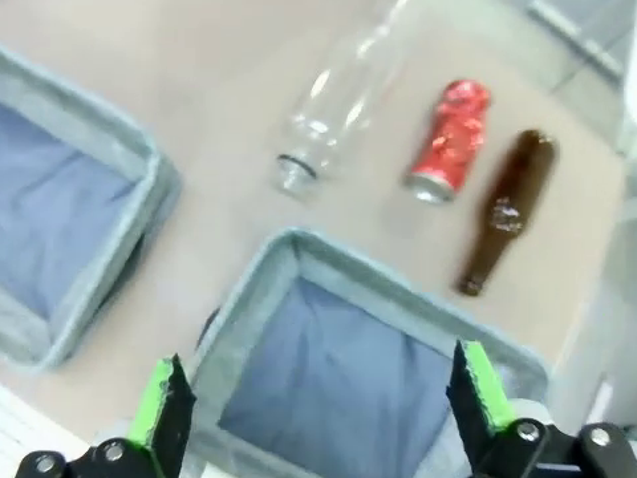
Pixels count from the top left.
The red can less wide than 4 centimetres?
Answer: nope
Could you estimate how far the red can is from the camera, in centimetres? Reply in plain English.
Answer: The z-distance from the camera to the red can is 45.2 centimetres.
